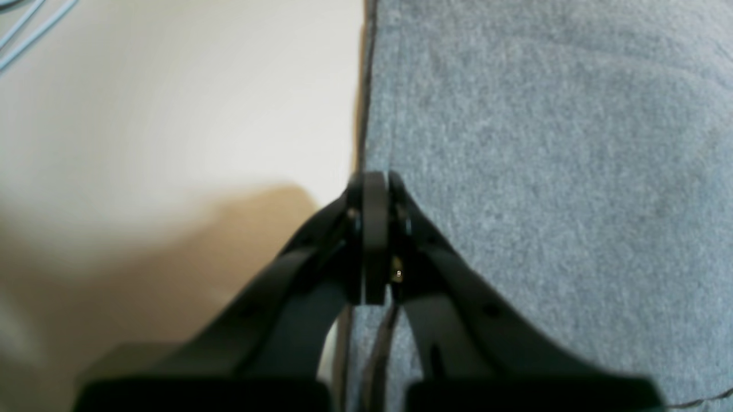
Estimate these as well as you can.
**how far is it pixel column 704, row 44 to pixel column 137, row 59
Answer in metres.**
The distance is about 0.335 metres.

**Estimate, in the real 3D scene, the distance from pixel column 592, row 321 to pixel column 687, row 167. Answer in metres.**
My estimate is 0.111 metres.

**From where this photo was taken, how far away is pixel column 164, row 273? Answer in metres.**
I'd say 0.130 metres.

**Pick the farther one: pixel column 363, row 214 or pixel column 592, row 321.**
That's pixel column 592, row 321.

**What's the distance to pixel column 687, row 167 from the camera position? Answer in metres.**
It's about 0.178 metres away.

